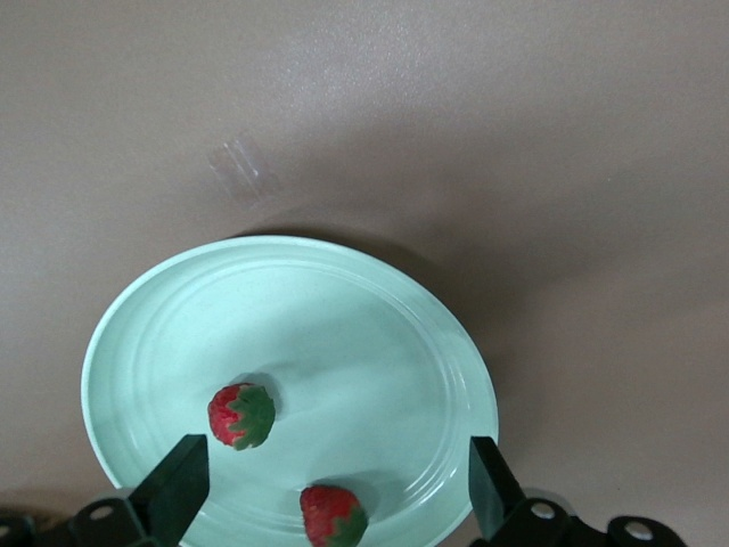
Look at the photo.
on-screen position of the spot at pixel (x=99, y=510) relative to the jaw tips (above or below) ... below
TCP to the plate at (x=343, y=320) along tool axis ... 4.7 centimetres
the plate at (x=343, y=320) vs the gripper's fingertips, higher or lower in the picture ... higher
